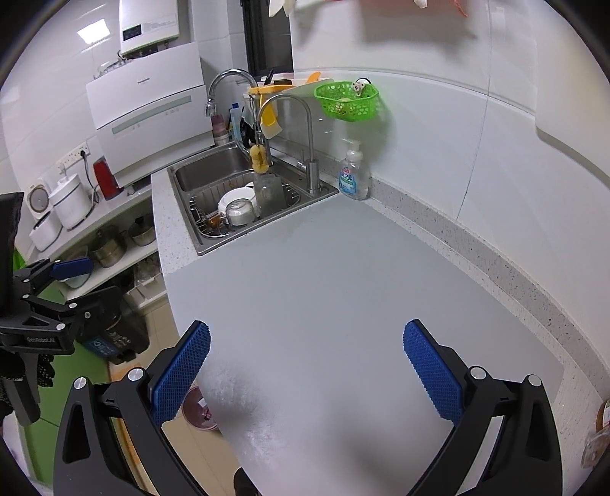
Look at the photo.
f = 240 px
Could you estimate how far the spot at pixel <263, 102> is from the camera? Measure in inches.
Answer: 18.6
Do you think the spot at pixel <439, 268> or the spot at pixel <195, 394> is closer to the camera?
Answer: spot at pixel <439, 268>
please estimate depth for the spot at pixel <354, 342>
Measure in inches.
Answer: 12.7
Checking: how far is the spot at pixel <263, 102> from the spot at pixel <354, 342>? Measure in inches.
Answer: 21.9
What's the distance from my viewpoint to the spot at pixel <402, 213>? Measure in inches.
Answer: 20.6
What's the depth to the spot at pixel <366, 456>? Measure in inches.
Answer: 8.0
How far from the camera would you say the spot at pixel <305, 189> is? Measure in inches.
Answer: 25.4
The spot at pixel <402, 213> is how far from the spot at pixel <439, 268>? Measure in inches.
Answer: 6.9
